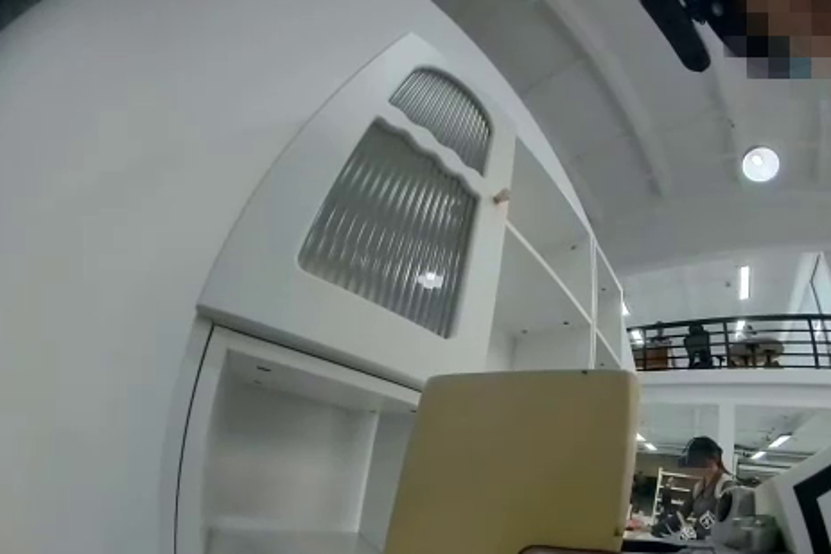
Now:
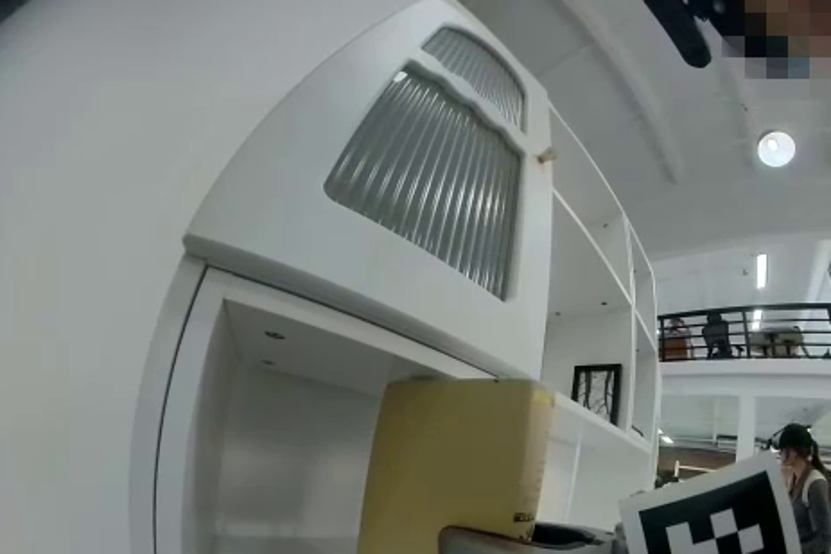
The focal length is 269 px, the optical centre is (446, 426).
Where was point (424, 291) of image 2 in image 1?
[376, 337]
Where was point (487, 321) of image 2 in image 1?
[430, 357]
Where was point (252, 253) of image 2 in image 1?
[246, 318]
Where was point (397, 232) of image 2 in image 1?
[354, 291]
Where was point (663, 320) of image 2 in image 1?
[645, 330]
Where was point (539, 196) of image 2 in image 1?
[490, 236]
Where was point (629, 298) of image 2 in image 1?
[589, 318]
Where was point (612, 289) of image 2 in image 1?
[571, 310]
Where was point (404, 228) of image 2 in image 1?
[361, 286]
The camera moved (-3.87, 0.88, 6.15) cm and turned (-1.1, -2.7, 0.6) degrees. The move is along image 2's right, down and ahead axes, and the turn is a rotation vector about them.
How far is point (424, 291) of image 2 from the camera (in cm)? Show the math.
Match in image 1: (376, 337)
Lens distortion: too large to triangulate
Depth ≈ 17.6 cm
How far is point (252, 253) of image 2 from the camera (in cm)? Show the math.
Match in image 1: (246, 318)
Lens distortion: too large to triangulate
Depth ≈ 10.9 cm
